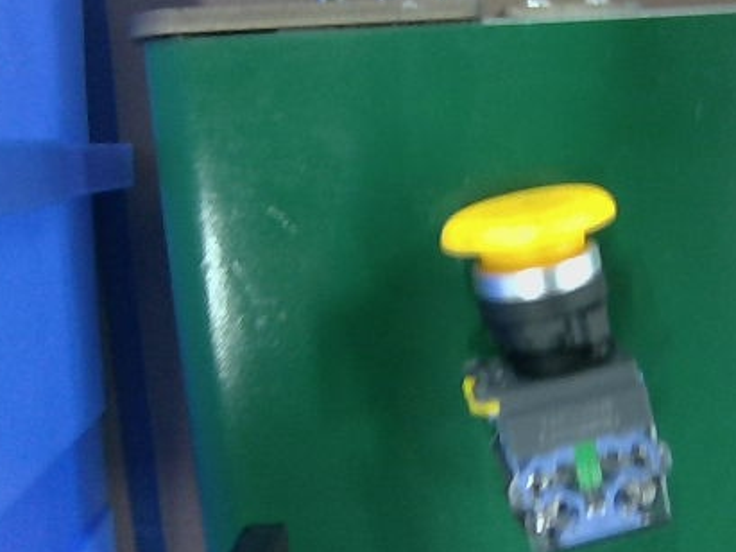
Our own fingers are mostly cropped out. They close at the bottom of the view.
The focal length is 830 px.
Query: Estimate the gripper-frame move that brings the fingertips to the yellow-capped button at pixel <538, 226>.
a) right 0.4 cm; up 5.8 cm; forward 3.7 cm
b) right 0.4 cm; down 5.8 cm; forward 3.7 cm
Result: a) right 0.4 cm; up 5.8 cm; forward 3.7 cm
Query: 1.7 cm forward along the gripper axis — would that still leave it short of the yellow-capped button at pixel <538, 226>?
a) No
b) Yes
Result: b) Yes
